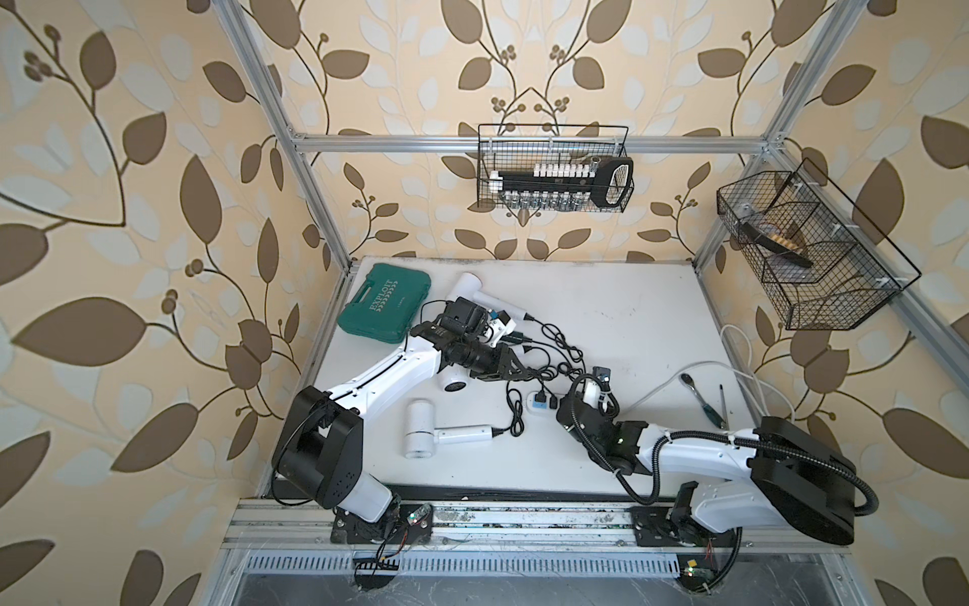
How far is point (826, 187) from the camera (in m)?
0.786
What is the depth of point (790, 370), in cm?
88.7
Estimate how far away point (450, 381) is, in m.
0.909
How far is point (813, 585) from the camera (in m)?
0.693
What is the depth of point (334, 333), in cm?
107.4
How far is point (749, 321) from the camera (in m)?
1.035
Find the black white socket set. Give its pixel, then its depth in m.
(609, 183), 0.857 m
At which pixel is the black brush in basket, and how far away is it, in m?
(784, 246), 0.762 m
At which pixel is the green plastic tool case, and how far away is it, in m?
(384, 304), 1.056 m
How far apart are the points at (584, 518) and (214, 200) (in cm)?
97.6
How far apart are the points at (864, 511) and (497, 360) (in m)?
0.530
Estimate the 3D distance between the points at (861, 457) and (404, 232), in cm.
121.3
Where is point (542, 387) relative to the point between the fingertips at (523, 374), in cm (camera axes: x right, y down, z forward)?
4.9, 4.2, 6.4
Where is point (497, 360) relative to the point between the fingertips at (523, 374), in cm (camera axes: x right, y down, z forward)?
-5.5, -4.4, -8.1
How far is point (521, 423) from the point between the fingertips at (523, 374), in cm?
15.5
